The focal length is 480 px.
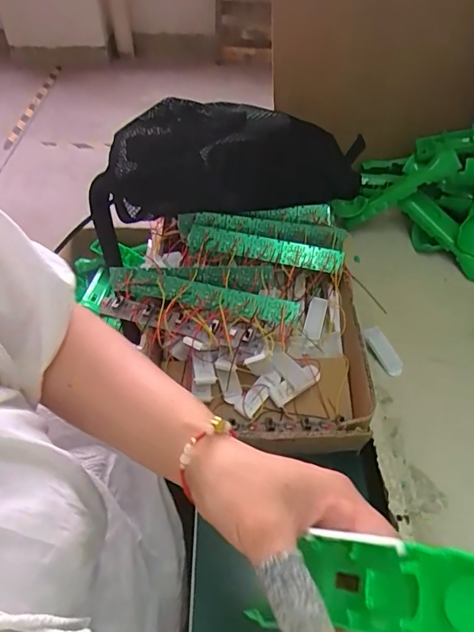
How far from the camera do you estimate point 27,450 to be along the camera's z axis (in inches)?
10.04

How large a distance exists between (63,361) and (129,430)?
0.210 feet

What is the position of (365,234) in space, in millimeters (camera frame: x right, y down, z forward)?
(168, -107, 629)

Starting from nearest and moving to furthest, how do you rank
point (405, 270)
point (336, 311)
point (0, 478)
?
point (0, 478), point (336, 311), point (405, 270)

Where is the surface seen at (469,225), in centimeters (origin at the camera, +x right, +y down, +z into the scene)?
(27.8, -10.9, 57.4)

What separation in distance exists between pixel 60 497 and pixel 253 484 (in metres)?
0.111

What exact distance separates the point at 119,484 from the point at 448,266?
449 millimetres

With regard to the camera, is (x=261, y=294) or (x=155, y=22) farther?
(x=155, y=22)

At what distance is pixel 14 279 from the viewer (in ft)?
0.946

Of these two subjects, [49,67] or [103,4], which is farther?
[49,67]

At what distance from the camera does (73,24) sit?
1203 millimetres

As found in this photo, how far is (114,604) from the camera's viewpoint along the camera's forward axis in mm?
363

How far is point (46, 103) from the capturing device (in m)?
1.356

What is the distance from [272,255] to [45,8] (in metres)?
1.082

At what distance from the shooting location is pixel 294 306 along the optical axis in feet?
1.484

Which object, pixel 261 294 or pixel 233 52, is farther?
pixel 233 52

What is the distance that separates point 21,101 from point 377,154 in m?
1.116

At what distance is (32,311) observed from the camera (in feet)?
0.975

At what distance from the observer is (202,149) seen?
1.488ft

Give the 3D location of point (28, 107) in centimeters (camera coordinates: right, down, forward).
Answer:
(-57.9, -57.9, 133.6)

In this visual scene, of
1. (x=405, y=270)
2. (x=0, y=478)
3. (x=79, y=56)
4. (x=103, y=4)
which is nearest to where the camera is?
(x=0, y=478)

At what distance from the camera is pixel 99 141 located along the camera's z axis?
1.349 meters
